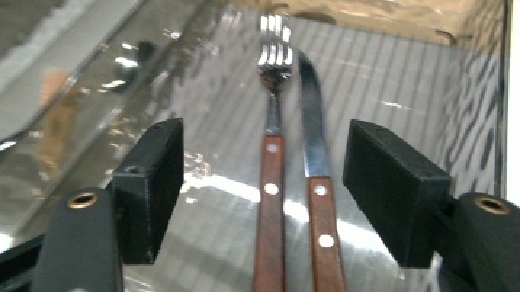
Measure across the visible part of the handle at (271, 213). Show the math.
Actual size: about 1.3 cm
Endpoints: (259, 213), (282, 213)
Apparent size = 282 - 259 = 23 px
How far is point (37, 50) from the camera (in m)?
0.300
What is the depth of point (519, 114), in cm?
19.3
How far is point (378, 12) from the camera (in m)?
0.249
